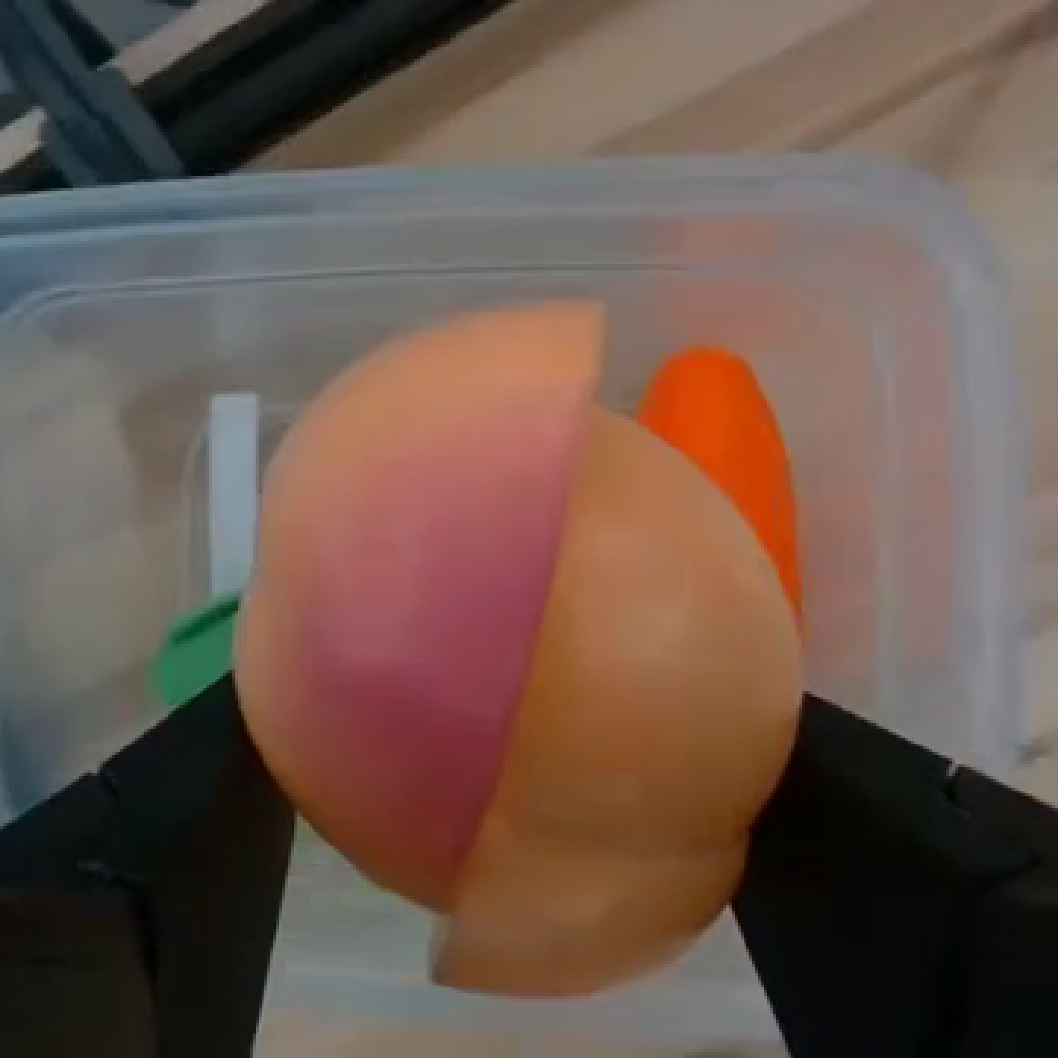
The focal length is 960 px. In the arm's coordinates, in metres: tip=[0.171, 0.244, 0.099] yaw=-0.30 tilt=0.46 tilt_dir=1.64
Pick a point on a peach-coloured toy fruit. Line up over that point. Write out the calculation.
Peach-coloured toy fruit: pixel (515, 650)
Spot straight below the gripper: (496, 704)
Error right in the picture ≈ 0.005 m
Error up in the picture ≈ 0.008 m
Picture right, in the arm's axes = (cos(yaw), sin(yaw)) = (cos(-0.30), sin(-0.30)) = (0.955, -0.296)
Picture up, in the arm's axes = (-sin(yaw), cos(yaw)) = (0.296, 0.955)
Move = error right × picture right + error up × picture up = 0.005 × (0.955, -0.296) + 0.008 × (0.296, 0.955) = (0.007, 0.006) m
New position = tip + move = (0.171, 0.244) + (0.007, 0.006) = (0.178, 0.250) m
Length of the move = √(0.007² + 0.006²) = 0.009 m
Lined up before moving (within 0.02 m)? 0.009 < 0.02, so yes
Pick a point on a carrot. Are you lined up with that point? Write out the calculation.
Carrot: pixel (706, 409)
Spot straight below the gripper: (496, 704)
Error right in the picture ≈ 0.035 m
Error up in the picture ≈ 0.050 m
Picture right, in the arm's axes = (cos(yaw), sin(yaw)) = (cos(-0.30), sin(-0.30)) = (0.955, -0.296)
Picture up, in the arm's axes = (-sin(yaw), cos(yaw)) = (0.296, 0.955)
Move = error right × picture right + error up × picture up = 0.035 × (0.955, -0.296) + 0.050 × (0.296, 0.955) = (0.048, 0.037) m
New position = tip + move = (0.171, 0.244) + (0.048, 0.037) = (0.219, 0.281) m
Length of the move = √(0.048² + 0.037²) = 0.061 m
Lined up (within 0.02 m)? 0.061 ≥ 0.02, so no
